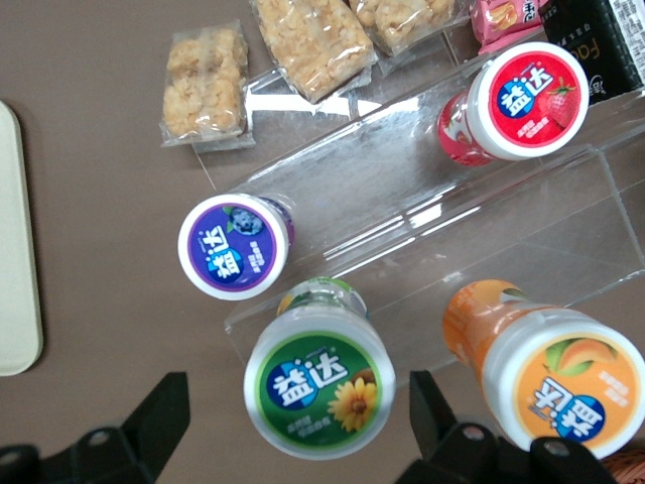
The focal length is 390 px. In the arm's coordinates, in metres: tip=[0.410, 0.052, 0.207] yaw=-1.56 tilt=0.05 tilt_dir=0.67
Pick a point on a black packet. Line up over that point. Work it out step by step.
Black packet: pixel (601, 30)
Going straight down, the gripper lands at: (302, 376)
Gap right in the picture ≈ 0.164 m
Gap up in the picture ≈ 0.161 m
Picture right, in the arm's axes = (cos(yaw), sin(yaw)) = (cos(-1.56), sin(-1.56)) = (0.011, -1.000)
Picture up, in the arm's axes = (-sin(yaw), cos(yaw)) = (1.000, 0.011)
Move = gap right * picture right + gap up * picture up = 0.164 * (0.011, -1.000) + 0.161 * (1.000, 0.011) = (0.163, -0.162) m
New position = tip + move = (0.410, 0.052) + (0.163, -0.162) = (0.573, -0.110) m
Length of the move = sqrt(0.163^2 + (-0.162)^2) = 0.230 m
Lined up before the move (within 0.02 m)? 0.230 >= 0.02, so no
